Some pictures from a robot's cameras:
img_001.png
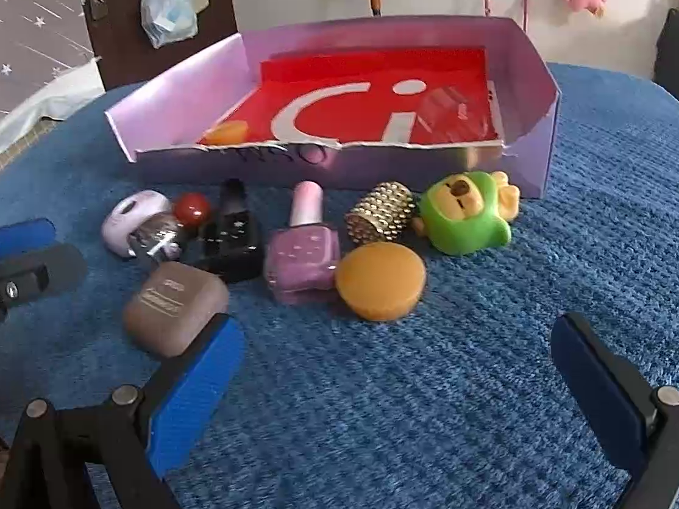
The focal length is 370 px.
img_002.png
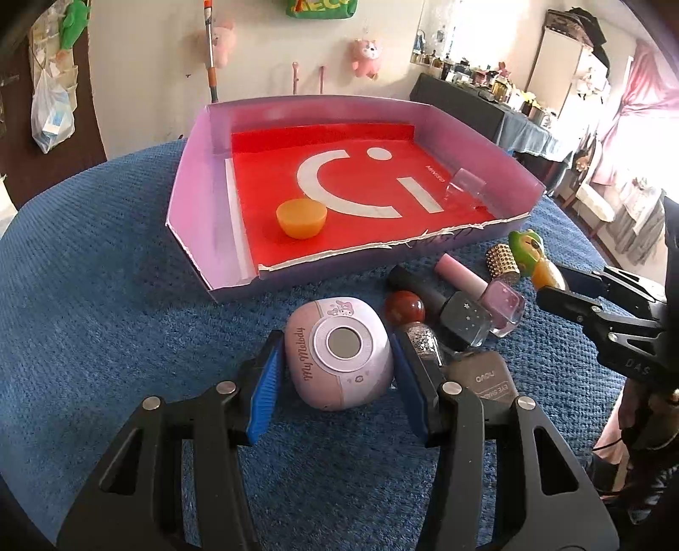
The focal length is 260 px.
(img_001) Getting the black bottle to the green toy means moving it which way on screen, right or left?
right
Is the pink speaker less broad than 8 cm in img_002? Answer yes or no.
yes
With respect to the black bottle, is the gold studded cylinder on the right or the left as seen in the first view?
right
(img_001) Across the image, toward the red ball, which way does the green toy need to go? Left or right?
left
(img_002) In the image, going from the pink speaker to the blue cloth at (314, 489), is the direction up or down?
down
